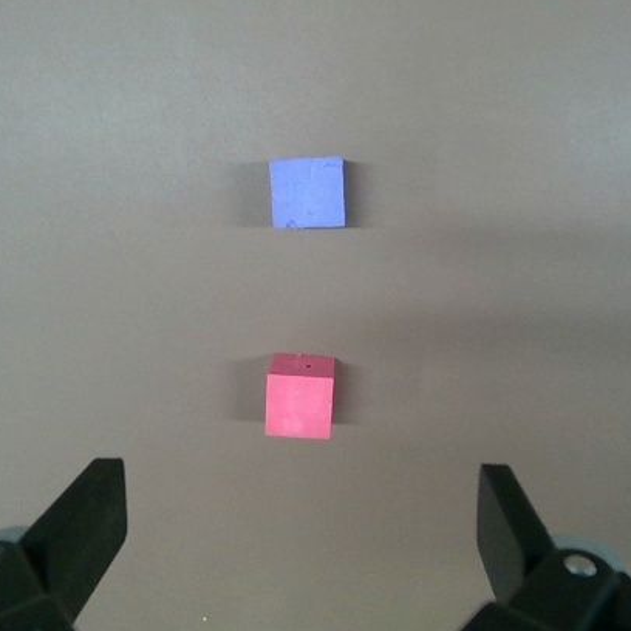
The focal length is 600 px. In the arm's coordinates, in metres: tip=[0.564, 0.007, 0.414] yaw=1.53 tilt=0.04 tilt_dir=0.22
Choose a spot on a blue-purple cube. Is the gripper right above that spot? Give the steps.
Blue-purple cube: at (306, 186)
Going straight down, the gripper lands at: (325, 280)
Gap right in the image ≈ -0.013 m
Gap up in the image ≈ 0.090 m
Image right, in the arm's axes = (cos(yaw), sin(yaw)) = (cos(1.53), sin(1.53)) = (0.041, 0.999)
Image up, in the arm's axes = (-sin(yaw), cos(yaw)) = (-0.999, 0.041)
Move = gap right × image right + gap up × image up = -0.013 × (0.041, 0.999) + 0.090 × (-0.999, 0.041) = (-0.090, -0.009) m
New position = tip + move = (0.564, 0.007) + (-0.090, -0.009) = (0.474, -0.002) m
Length of the move = √((-0.090)² + (-0.009)²) = 0.090 m
Lined up (within 0.02 m)? 0.090 ≥ 0.02, so no
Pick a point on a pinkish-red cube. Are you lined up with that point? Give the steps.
Pinkish-red cube: at (299, 379)
Going straight down, the gripper lands at: (325, 280)
Gap right in the image ≈ -0.025 m
Gap up in the image ≈ -0.081 m
Image right, in the arm's axes = (cos(yaw), sin(yaw)) = (cos(1.53), sin(1.53)) = (0.041, 0.999)
Image up, in the arm's axes = (-sin(yaw), cos(yaw)) = (-0.999, 0.041)
Move = gap right × image right + gap up × image up = -0.025 × (0.041, 0.999) + (-0.081) × (-0.999, 0.041) = (0.080, -0.028) m
New position = tip + move = (0.564, 0.007) + (0.080, -0.028) = (0.644, -0.021) m
Length of the move = √(0.080² + (-0.028)²) = 0.085 m
Lined up (within 0.02 m)? 0.085 ≥ 0.02, so no
